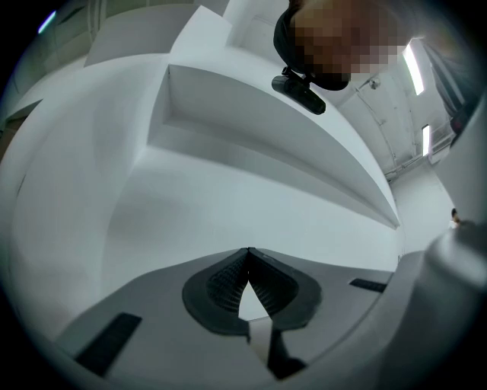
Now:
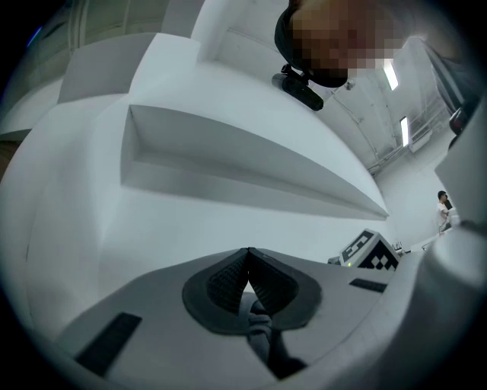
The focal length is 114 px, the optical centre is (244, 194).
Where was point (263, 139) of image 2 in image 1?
[298, 114]
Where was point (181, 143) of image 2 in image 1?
[214, 110]
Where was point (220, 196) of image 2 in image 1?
[249, 167]
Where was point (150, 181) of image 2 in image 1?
[177, 143]
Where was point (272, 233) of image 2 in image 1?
[297, 213]
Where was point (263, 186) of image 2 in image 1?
[290, 165]
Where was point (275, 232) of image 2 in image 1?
[299, 212]
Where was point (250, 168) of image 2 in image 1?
[279, 146]
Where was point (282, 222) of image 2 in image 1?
[307, 203]
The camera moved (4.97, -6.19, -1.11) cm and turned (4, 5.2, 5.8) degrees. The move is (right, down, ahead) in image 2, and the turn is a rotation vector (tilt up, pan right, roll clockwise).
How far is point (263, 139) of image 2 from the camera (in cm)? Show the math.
In image 1: (298, 114)
Lens distortion: too large to triangulate
Depth ≈ 30.4 cm
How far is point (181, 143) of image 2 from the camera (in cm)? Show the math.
In image 1: (214, 110)
Lens distortion: too large to triangulate
Depth ≈ 30.2 cm
